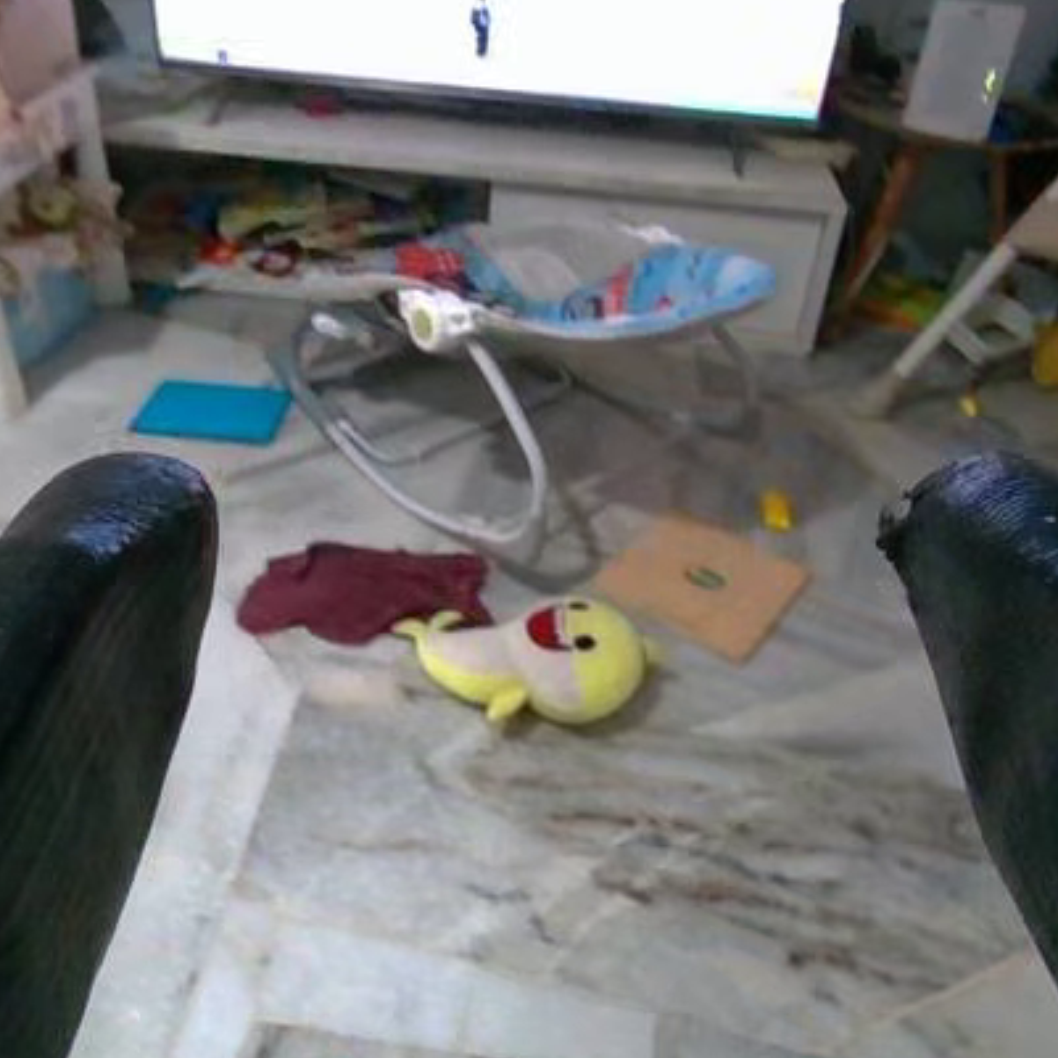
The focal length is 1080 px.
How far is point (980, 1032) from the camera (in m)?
0.85
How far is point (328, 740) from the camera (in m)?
1.06
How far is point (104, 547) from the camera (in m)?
0.08
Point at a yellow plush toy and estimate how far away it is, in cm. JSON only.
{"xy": [539, 660], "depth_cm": 106.4}
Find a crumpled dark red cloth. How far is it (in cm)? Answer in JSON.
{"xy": [339, 589], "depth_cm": 123.4}
